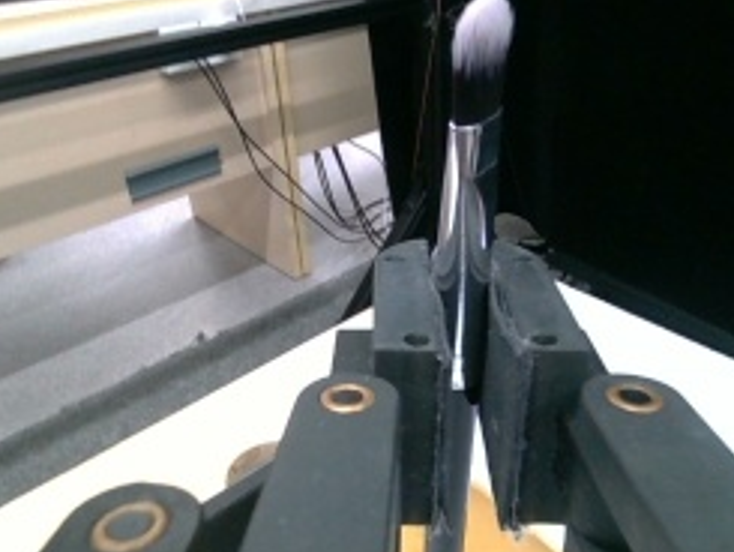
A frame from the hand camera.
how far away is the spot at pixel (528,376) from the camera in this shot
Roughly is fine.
8 cm
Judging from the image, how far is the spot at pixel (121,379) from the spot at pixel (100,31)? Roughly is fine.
73 cm
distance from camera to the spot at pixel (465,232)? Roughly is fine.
9 cm
